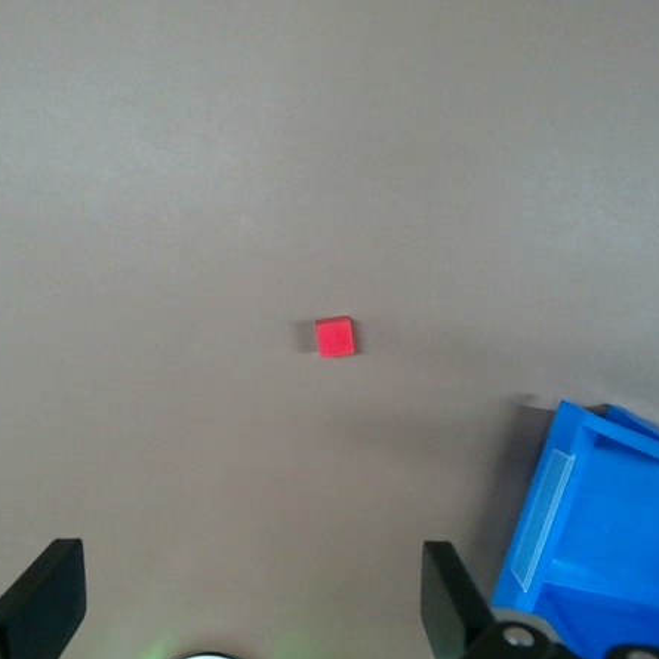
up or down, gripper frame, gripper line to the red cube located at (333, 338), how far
Up: 4.8 centimetres.
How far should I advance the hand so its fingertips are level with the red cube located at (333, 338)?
43.8 centimetres.
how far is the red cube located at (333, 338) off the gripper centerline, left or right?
Right: 5.5 centimetres.
